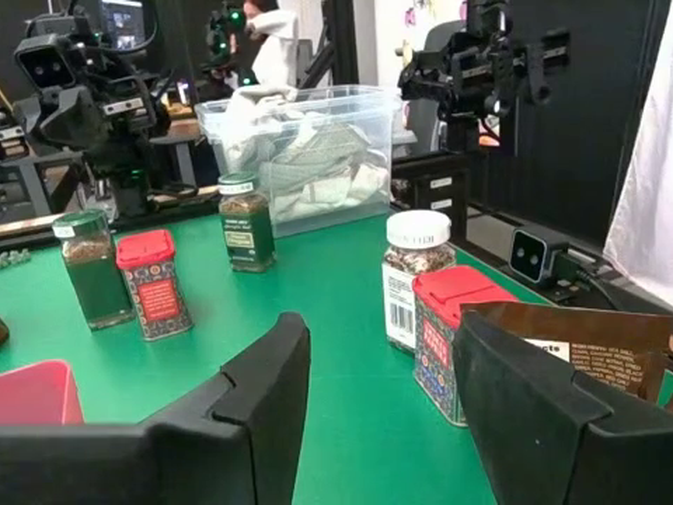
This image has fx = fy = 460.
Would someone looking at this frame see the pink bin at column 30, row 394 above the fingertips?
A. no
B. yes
A
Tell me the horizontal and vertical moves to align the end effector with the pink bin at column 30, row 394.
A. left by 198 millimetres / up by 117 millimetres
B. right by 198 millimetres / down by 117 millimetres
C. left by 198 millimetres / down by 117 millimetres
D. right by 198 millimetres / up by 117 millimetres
C
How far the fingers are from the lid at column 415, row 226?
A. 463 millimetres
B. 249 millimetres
B
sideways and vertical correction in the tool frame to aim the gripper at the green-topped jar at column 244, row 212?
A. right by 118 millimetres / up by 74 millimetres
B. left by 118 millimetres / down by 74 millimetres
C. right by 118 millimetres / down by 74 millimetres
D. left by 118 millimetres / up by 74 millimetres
B
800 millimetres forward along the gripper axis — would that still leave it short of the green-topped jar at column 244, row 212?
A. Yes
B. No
B
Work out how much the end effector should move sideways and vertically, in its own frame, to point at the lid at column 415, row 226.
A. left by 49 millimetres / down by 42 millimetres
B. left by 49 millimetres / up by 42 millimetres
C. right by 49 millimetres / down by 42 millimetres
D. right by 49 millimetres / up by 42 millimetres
C
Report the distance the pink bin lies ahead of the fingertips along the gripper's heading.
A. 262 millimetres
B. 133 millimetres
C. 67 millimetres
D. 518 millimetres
B
